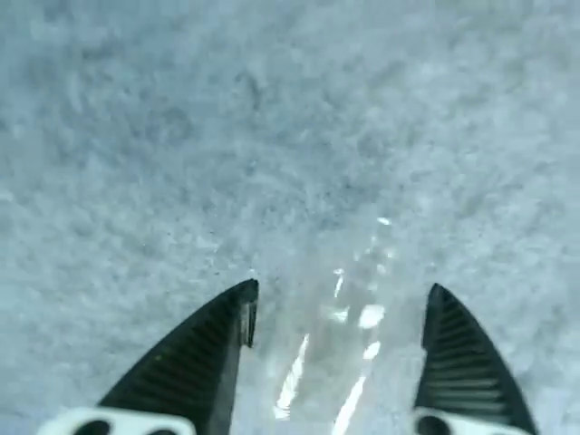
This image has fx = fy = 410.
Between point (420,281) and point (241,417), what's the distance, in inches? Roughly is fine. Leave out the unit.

4

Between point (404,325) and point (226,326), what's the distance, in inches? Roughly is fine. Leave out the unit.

3

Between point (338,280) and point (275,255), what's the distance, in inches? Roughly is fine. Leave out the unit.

1

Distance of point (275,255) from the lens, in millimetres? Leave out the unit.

139

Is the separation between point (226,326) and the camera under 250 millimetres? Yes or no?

yes

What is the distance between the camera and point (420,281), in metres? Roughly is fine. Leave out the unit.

0.14

